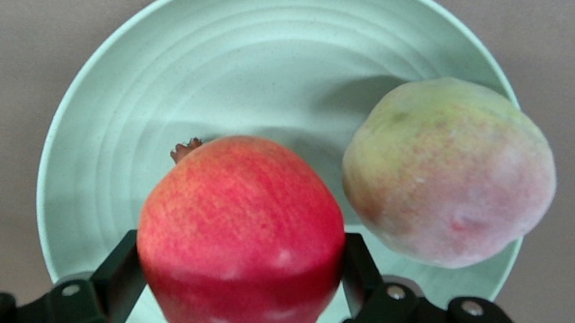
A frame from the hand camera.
Find which of the plate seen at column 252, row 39 and the pomegranate is closer to the robot's fingertips. Reply in plain English. -> Should be the pomegranate.
Is the separation between the yellow-pink peach and the tool tip below 6.3 inches? Reply YES or NO. -> YES
